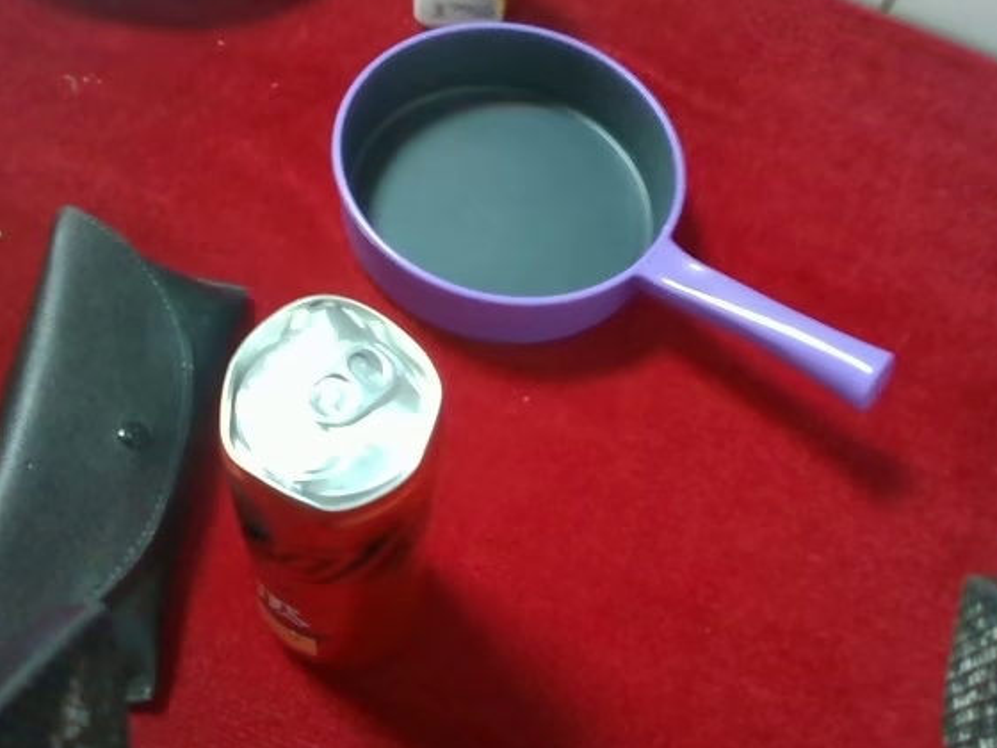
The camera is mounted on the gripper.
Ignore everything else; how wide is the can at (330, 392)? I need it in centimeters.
4.9 centimeters

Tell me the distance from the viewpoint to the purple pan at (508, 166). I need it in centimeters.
48.4 centimeters

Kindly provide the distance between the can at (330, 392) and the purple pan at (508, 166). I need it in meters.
0.252 meters

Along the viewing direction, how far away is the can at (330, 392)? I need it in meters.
0.257 meters

